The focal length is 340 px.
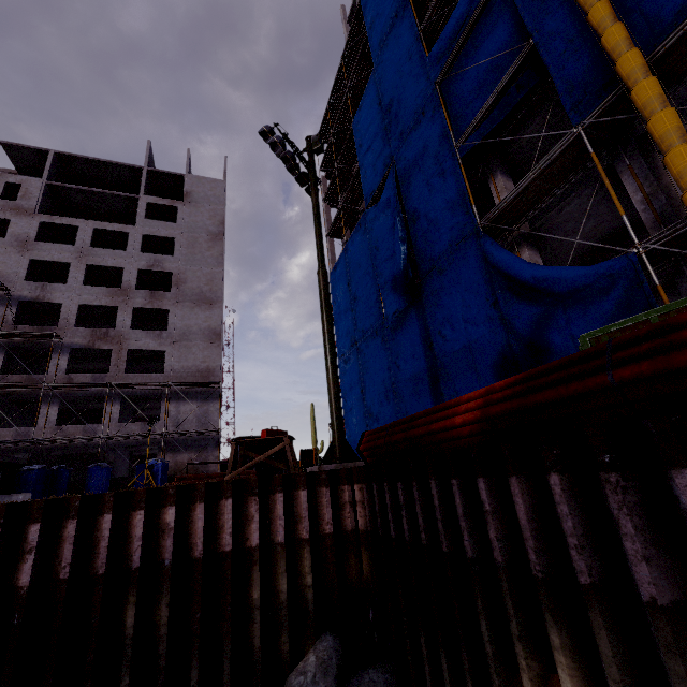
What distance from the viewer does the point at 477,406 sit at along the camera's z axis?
14.5ft

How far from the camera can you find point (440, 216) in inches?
589

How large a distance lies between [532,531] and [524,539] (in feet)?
0.46

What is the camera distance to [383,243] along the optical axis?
19.4 metres

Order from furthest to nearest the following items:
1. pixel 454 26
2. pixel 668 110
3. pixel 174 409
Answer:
pixel 174 409
pixel 454 26
pixel 668 110

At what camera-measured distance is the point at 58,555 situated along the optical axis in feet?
18.5

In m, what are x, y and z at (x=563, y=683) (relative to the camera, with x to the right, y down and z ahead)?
(1.94, 3.00, 3.04)

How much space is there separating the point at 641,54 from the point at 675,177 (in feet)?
11.2

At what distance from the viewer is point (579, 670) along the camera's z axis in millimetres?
2975

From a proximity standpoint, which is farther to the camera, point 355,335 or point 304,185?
point 355,335

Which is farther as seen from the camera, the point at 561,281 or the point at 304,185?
the point at 304,185

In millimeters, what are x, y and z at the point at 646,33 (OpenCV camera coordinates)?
(6959, -7107, 7883)

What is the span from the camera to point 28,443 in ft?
80.0

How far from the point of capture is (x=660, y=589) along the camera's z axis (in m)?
2.42

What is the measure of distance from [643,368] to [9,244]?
4129 cm

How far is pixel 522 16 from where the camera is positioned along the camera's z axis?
11.2 m

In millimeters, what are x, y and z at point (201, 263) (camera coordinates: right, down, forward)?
(-14208, -7988, 34312)

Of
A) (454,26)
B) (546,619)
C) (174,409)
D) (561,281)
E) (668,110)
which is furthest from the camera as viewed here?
(174,409)

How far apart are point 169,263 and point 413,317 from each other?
88.2 feet

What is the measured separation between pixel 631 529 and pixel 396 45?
968 inches

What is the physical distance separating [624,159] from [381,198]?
1205 centimetres

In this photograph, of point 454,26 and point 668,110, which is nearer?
point 668,110

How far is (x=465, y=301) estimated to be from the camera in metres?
13.3
